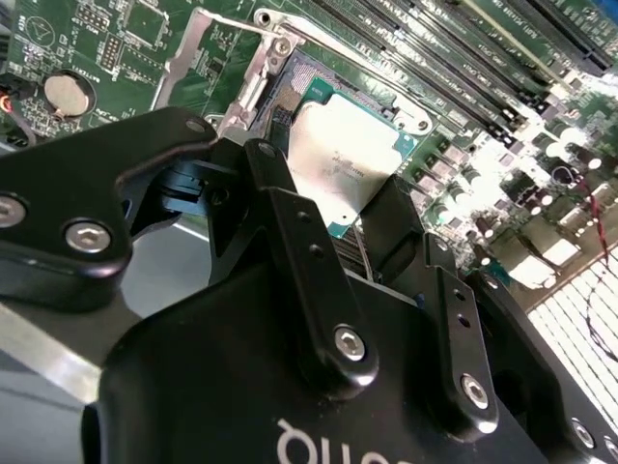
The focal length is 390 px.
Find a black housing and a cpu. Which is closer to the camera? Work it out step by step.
Black housing: pixel (211, 406), depth ≈ 5.5 cm
Cpu: pixel (341, 159), depth ≈ 15.1 cm
Depths: 5.5 < 15.1
Closer to the camera: black housing
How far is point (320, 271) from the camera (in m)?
0.08
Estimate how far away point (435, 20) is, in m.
0.17
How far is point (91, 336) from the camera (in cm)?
6.3
